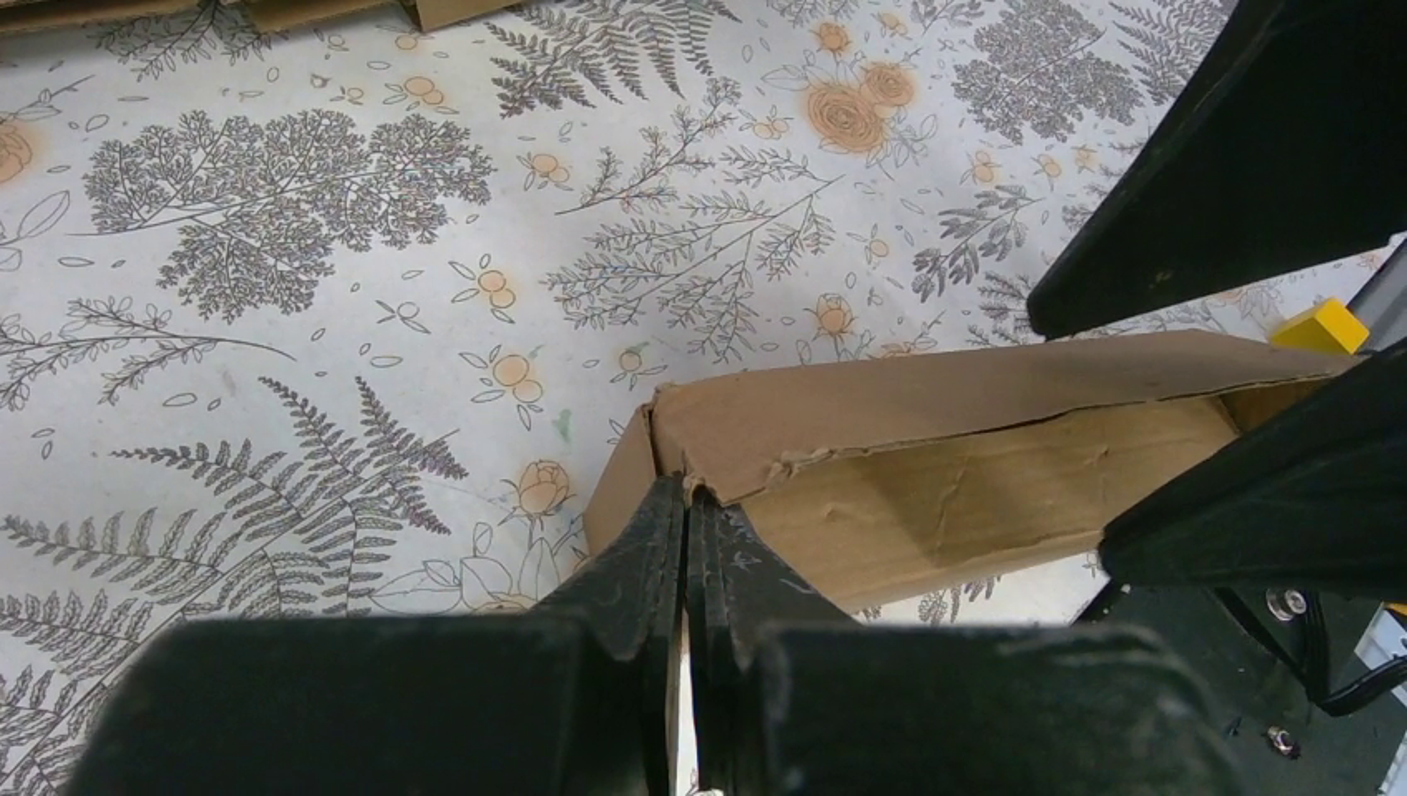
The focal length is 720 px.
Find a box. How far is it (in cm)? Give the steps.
Location: (929, 471)
Opposite edges: (961, 352), (982, 575)
Span in pixels = √((982 - 961)² + (575 - 352)²) = 224 px
Physical span ≈ 5.8 cm
Depth = focal length · physical span / span in pixels = 720 · 5.8 / 224 = 18.6 cm
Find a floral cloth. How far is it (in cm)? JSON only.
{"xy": [384, 239], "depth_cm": 25.7}
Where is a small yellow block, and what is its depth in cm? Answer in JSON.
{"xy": [1326, 330], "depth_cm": 35.2}
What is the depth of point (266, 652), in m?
0.03
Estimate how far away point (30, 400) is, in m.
0.21
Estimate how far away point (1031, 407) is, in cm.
16.3
